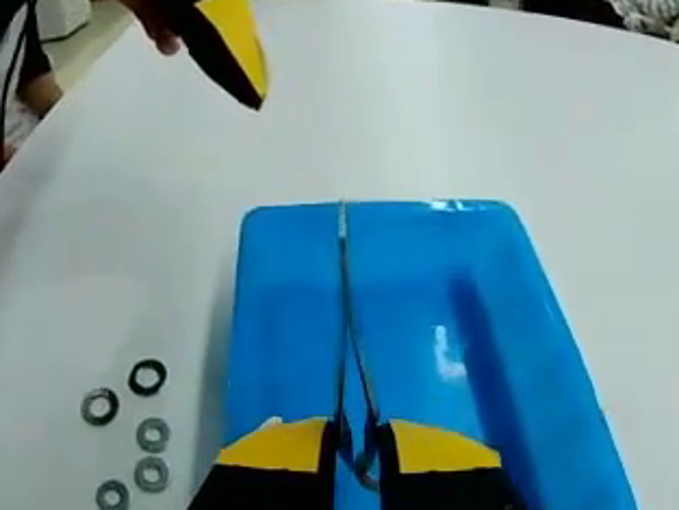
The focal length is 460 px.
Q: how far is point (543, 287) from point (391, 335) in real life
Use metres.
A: 0.075
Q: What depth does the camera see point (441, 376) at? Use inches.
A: 7.8
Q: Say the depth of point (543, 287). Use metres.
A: 0.169
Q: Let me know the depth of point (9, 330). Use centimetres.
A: 20.3
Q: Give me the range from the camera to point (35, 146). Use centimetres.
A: 32.4
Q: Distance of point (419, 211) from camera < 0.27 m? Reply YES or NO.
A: YES
